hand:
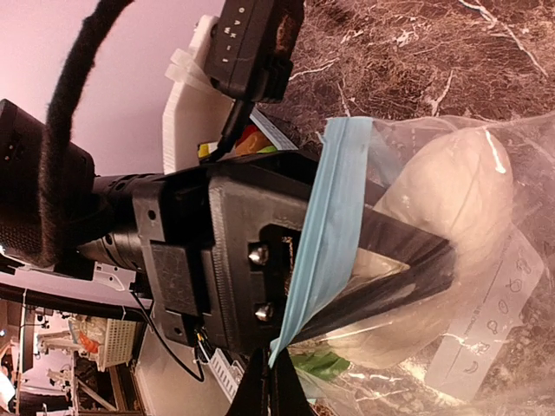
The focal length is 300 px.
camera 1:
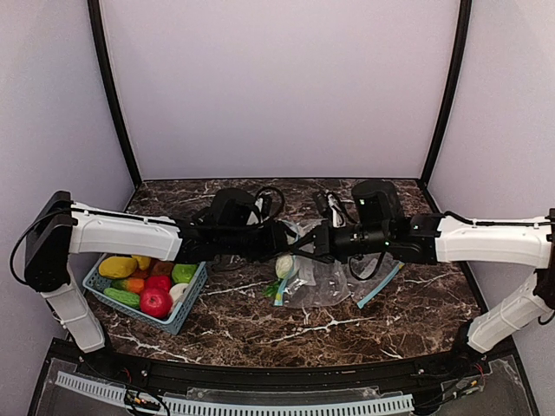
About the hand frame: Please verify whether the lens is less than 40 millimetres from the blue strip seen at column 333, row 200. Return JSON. {"result": false}
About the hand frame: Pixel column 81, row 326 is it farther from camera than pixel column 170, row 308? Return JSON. {"result": true}
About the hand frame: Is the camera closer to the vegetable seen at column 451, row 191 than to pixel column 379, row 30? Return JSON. {"result": true}
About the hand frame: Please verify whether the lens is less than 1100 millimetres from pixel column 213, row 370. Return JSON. {"result": true}
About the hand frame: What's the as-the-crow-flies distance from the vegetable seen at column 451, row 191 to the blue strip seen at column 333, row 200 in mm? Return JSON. {"result_mm": 40}
